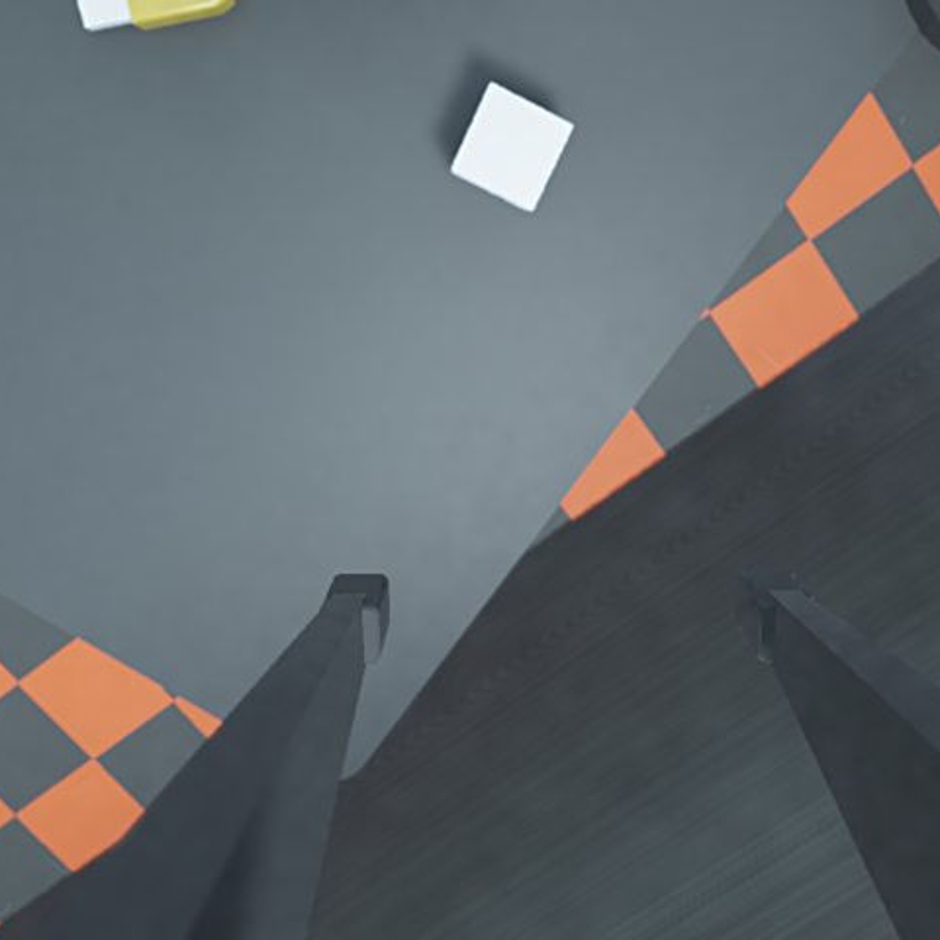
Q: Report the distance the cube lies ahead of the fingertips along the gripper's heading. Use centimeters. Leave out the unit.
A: 22.9
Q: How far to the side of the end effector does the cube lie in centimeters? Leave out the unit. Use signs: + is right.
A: -0.6
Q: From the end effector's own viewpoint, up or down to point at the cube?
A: up
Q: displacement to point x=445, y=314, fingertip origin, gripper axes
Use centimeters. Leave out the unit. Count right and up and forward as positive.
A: [-3.3, 2.0, 26.2]
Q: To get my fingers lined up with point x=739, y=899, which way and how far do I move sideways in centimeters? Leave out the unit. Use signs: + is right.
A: 10.5
